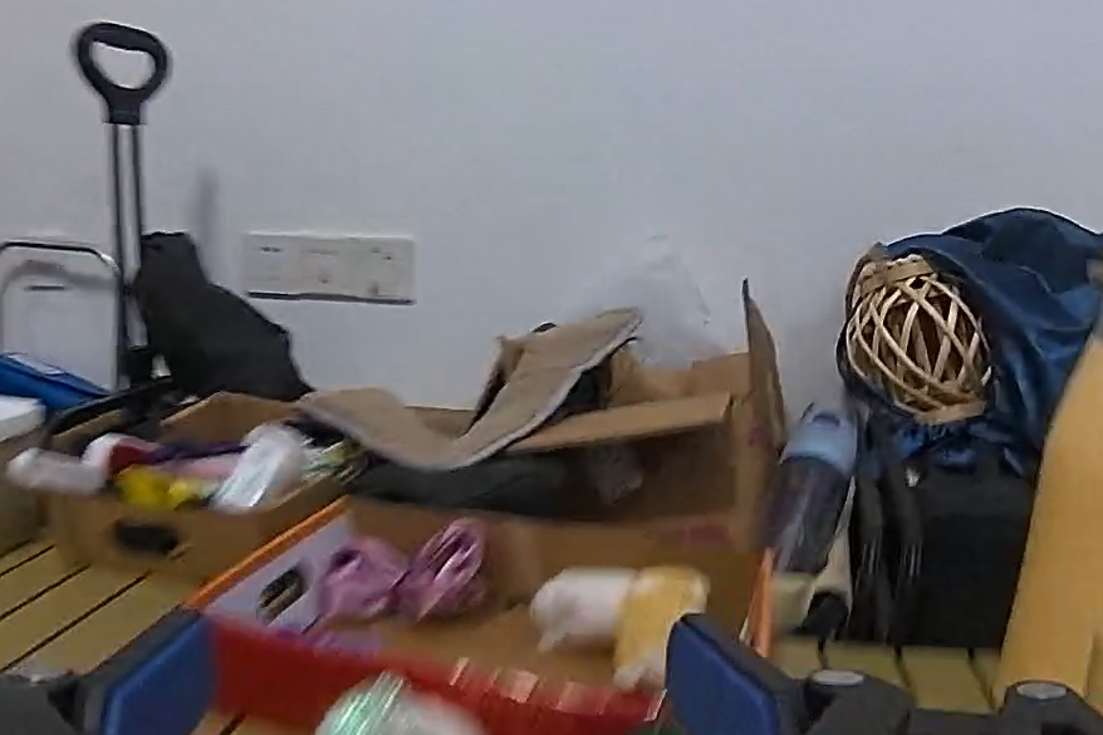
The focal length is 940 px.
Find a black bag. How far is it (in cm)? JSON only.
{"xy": [214, 343], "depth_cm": 111.0}
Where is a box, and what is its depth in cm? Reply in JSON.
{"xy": [96, 524], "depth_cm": 74.3}
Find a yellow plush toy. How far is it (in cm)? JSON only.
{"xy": [640, 643], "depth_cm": 56.5}
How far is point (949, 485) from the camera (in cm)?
85.0
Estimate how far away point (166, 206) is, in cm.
135.5
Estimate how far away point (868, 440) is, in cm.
86.5
